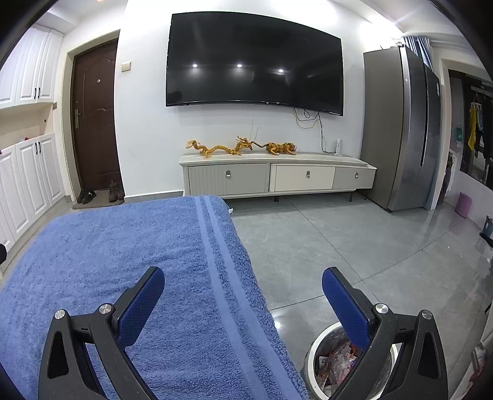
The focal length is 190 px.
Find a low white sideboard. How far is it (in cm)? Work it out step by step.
Location: (250, 174)
Endpoints: (277, 155), (278, 195)
Size in the image = √((278 − 277)² + (195 − 155)²) = 40 px
Actual size ≈ 31.0 cm
Depth = focal length × actual size / size in the image = 190 × 31.0 / 40 = 147.2 cm
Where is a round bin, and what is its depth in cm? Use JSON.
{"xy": [334, 335], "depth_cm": 36.2}
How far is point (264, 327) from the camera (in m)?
0.191
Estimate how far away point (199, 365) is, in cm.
14.5
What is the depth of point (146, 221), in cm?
39.4
